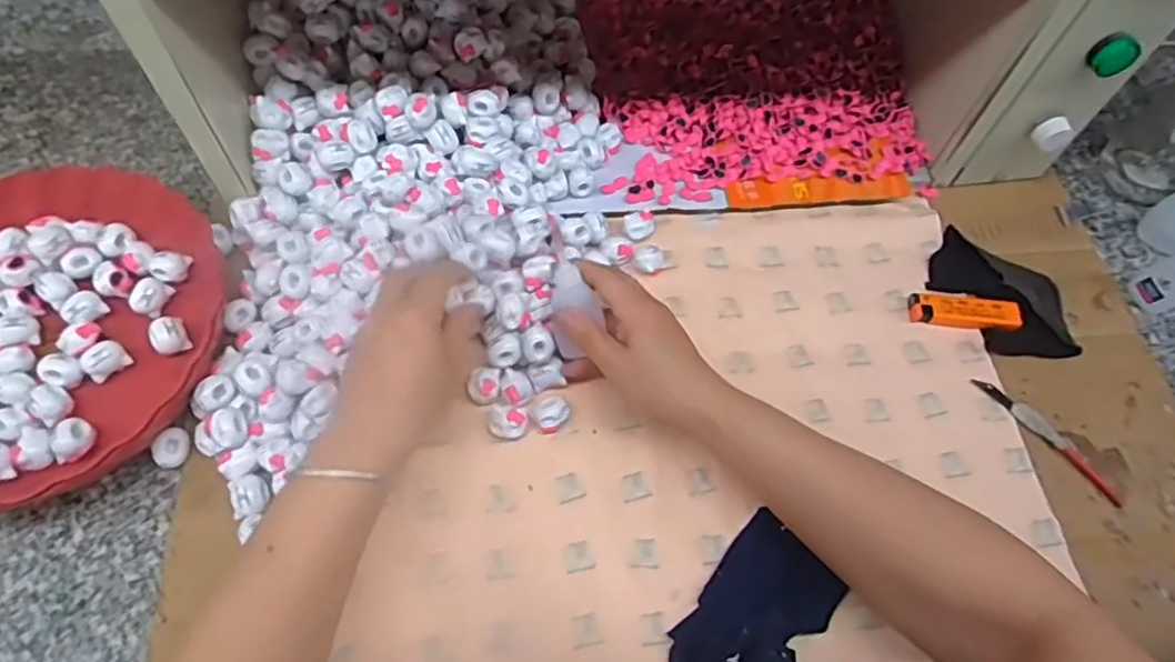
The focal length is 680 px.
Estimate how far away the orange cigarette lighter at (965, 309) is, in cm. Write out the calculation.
Edge pixels: (907, 306), (1022, 317)
True span ~ 8.9 cm
Span in the image = sqrt((1022 - 907)**2 + (317 - 306)**2) = 116 px
Depth = focal length * true span / span in the image = 680 * 8.9 / 116 = 52.2 cm
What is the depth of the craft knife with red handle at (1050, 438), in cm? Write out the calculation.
Edge pixels: (978, 380), (1122, 504)
True span ~ 13.6 cm
Span in the image = sqrt((1122 - 978)**2 + (504 - 380)**2) = 190 px
Depth = focal length * true span / span in the image = 680 * 13.6 / 190 = 48.7 cm
